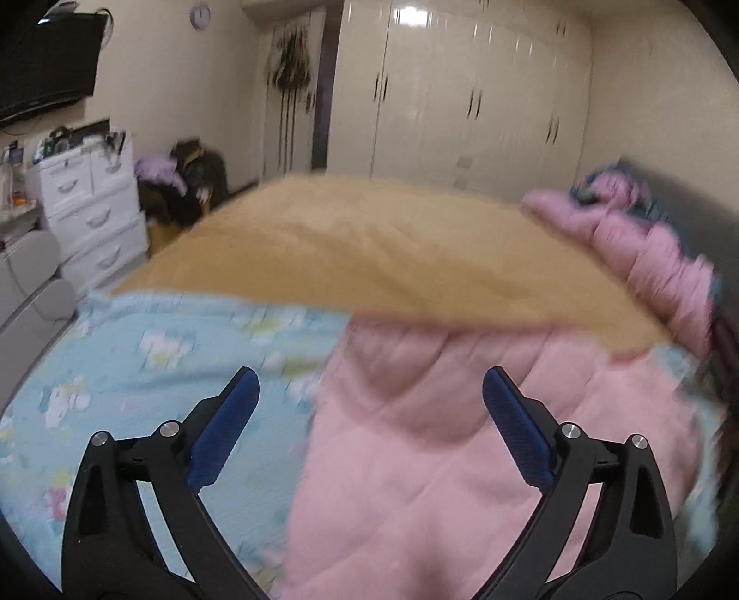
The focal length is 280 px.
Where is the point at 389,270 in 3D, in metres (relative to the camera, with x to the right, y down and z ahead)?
(0.043, -0.051, 0.616)

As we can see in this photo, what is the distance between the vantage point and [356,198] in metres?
1.14

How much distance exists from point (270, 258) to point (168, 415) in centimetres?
41.1

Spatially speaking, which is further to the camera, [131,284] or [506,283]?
[506,283]

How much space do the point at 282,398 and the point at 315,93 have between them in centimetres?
263.9

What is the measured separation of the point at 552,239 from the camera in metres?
1.12

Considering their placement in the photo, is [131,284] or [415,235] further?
[415,235]

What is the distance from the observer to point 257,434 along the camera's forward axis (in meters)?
0.27

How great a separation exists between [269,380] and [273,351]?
45mm

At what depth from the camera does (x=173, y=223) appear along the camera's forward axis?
118.5 centimetres

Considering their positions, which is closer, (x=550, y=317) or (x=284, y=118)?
(x=550, y=317)

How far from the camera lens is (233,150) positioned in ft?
7.68

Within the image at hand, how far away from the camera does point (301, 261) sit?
608 millimetres

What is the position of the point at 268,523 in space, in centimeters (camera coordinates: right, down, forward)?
(-9.4, 21.4, 18.7)

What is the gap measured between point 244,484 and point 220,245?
0.57 meters

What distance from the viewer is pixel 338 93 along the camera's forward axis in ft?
6.38

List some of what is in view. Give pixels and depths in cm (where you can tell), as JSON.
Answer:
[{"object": "bunched pink quilt", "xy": [647, 249]}, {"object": "tan blanket", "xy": [370, 249], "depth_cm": 69.8}, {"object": "light blue floral sheet", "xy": [139, 369], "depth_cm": 28.6}, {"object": "pink quilted garment", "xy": [462, 439]}]

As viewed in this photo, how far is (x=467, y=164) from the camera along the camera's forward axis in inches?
87.09
